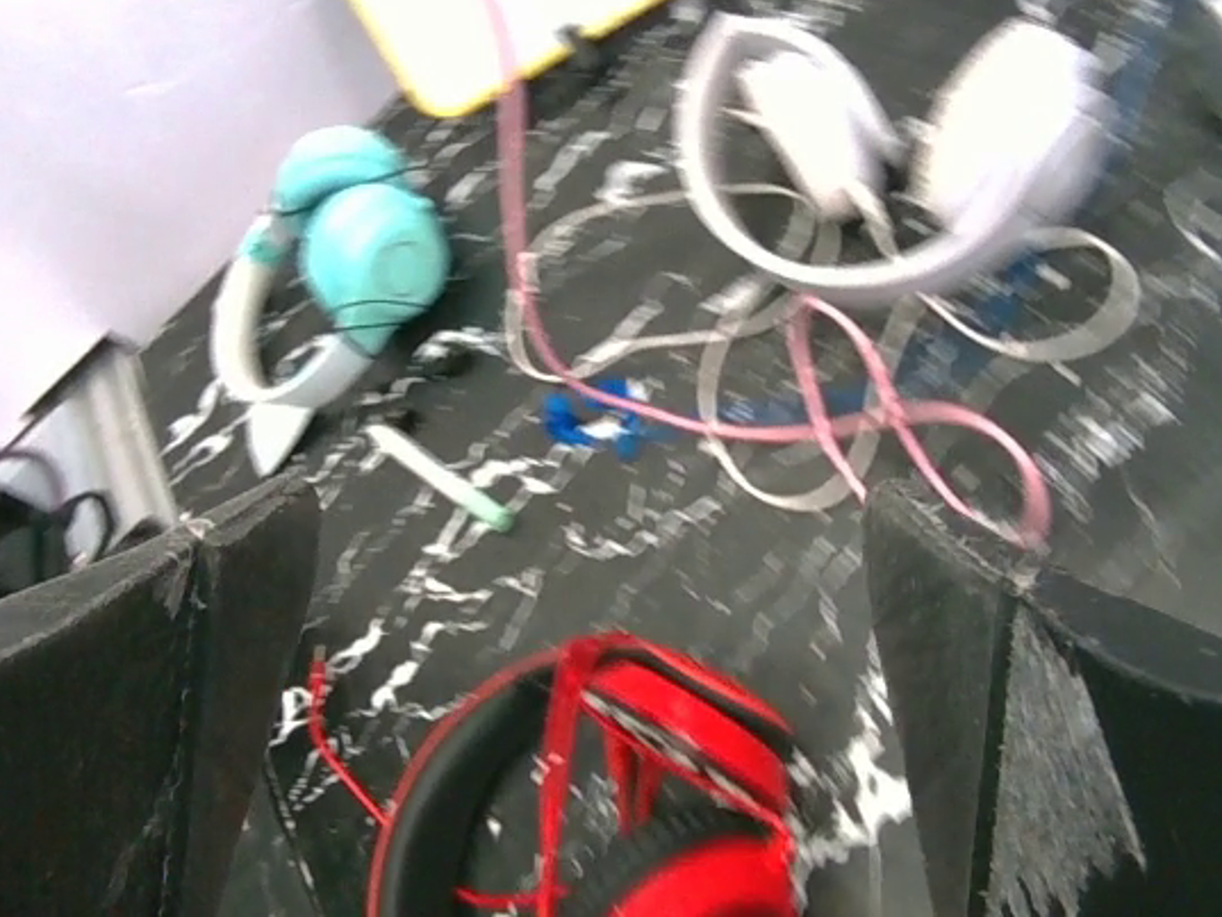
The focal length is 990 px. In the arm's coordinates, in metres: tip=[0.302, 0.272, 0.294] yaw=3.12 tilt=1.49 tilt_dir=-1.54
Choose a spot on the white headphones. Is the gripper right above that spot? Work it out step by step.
White headphones: at (1020, 119)
Spot straight below the gripper: (965, 813)
Gap right in the image ~ 0.085 m
Gap up in the image ~ 0.239 m
Image right, in the arm's axes = (cos(yaw), sin(yaw)) = (cos(3.12), sin(3.12)) = (-1.000, 0.022)
Image up, in the arm's axes = (-sin(yaw), cos(yaw)) = (-0.022, -1.000)
Move = gap right * image right + gap up * image up = 0.085 * (-1.000, 0.022) + 0.239 * (-0.022, -1.000) = (-0.090, -0.237) m
Goal = tip + move = (0.302, 0.272) + (-0.090, -0.237) = (0.212, 0.035) m
Distance to move = sqrt((-0.090)**2 + (-0.237)**2) = 0.254 m
Lined up (within 0.02 m)? 0.254 >= 0.02, so no
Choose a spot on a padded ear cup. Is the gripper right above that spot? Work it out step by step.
Padded ear cup: at (697, 865)
Spot straight below the gripper: (965, 813)
Gap right in the image ~ -0.075 m
Gap up in the image ~ -0.021 m
Image right, in the arm's axes = (cos(yaw), sin(yaw)) = (cos(3.12), sin(3.12)) = (-1.000, 0.022)
Image up, in the arm's axes = (-sin(yaw), cos(yaw)) = (-0.022, -1.000)
Move = gap right * image right + gap up * image up = -0.075 * (-1.000, 0.022) + (-0.021) * (-0.022, -1.000) = (0.075, 0.019) m
Goal = tip + move = (0.302, 0.272) + (0.075, 0.019) = (0.377, 0.291) m
Distance to move = sqrt(0.075**2 + 0.019**2) = 0.077 m
Lined up (within 0.02 m)? 0.077 >= 0.02, so no
